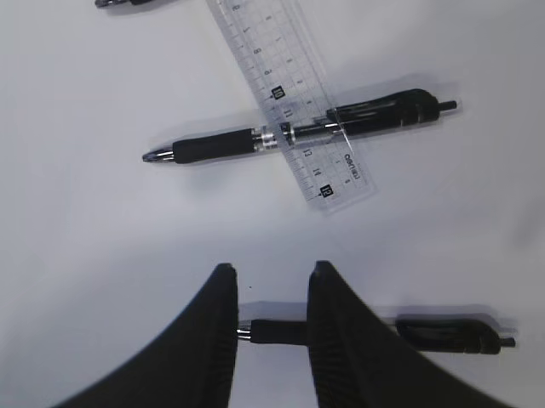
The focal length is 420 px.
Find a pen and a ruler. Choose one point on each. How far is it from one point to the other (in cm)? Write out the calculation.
Pen: pixel (413, 106), depth: about 18.8 cm
Ruler: pixel (267, 38), depth: about 19.3 cm
Difference in the image plane: about 7.3 cm
Depth difference = 19.3 - 18.8 = 0.5 cm
Total distance = sqrt(difference in the image plane^2 + depth difference^2) = sqrt(7.3^2 + 0.5^2) = 7.3 cm
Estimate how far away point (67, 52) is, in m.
0.201
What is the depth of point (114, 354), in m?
0.227
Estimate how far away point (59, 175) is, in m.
0.211
